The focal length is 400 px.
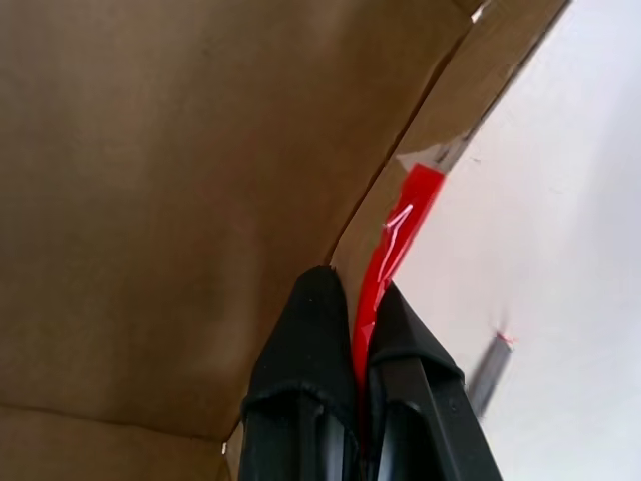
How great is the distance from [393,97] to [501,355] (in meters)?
0.136

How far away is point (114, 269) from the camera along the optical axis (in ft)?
0.410

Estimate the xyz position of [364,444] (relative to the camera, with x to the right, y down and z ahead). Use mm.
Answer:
(7, 30, 59)

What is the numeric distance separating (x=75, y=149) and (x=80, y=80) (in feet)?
0.066

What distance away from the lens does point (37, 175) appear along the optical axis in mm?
117

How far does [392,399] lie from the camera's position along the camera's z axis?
55 mm

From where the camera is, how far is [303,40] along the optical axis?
4.73 inches

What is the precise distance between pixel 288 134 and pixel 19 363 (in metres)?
0.117

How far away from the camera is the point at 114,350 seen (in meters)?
0.131

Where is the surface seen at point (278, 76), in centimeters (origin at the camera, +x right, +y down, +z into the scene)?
(-1.1, -5.1, 12.1)

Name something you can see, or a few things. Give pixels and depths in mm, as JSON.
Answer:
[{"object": "red tape", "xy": [406, 215], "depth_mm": 63}]

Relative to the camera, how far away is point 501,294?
18.8 centimetres

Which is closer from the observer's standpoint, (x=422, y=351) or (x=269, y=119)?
(x=422, y=351)

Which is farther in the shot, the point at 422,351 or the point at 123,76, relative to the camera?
the point at 123,76

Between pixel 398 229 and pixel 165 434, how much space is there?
12.3cm

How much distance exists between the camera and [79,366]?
131mm

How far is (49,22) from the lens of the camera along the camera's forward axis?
107 millimetres

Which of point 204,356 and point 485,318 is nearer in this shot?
point 204,356
